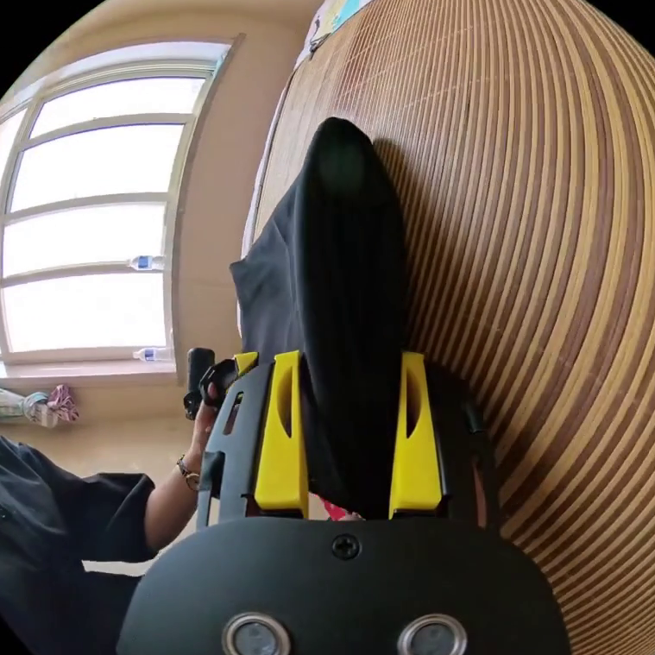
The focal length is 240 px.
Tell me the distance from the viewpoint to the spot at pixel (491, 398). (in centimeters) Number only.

8.6

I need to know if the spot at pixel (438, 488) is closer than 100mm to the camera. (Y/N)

Y

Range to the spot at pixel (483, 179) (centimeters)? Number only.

9.1

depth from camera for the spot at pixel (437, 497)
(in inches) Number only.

2.0

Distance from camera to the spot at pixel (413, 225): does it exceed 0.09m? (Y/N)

Y

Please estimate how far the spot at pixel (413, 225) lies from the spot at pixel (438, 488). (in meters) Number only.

0.133

